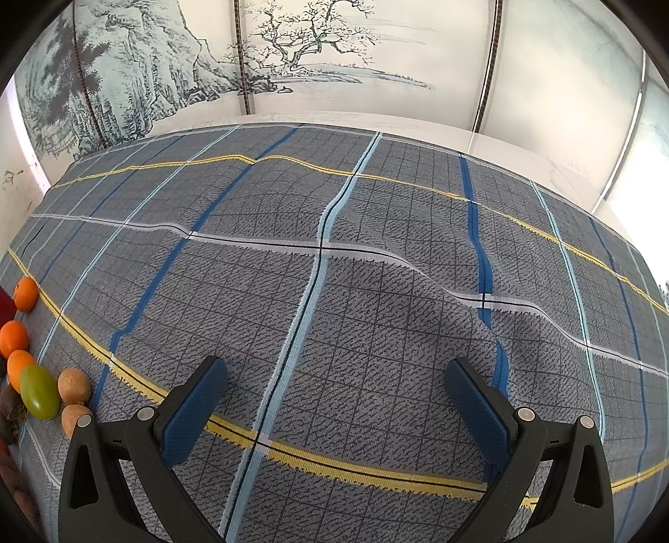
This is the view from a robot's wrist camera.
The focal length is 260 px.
camera to the cloth at (376, 293) distance pls
Roughly is fine.

about 5 inches

From this vantage point, how far off is the painted screen at (293, 63)? Roughly is fine.

about 14 inches

Nearer to camera: the spot at (505, 277), or the spot at (294, 336)?

the spot at (294, 336)

please estimate depth for the spot at (290, 263)
Roughly is fine.

about 6 inches

Depth to the spot at (391, 138), please. Roughly is fine.

about 11 inches

Range to the spot at (246, 323)? Roughly is fine.

about 5 inches

depth of the spot at (346, 141)
Roughly is fine.

about 10 inches

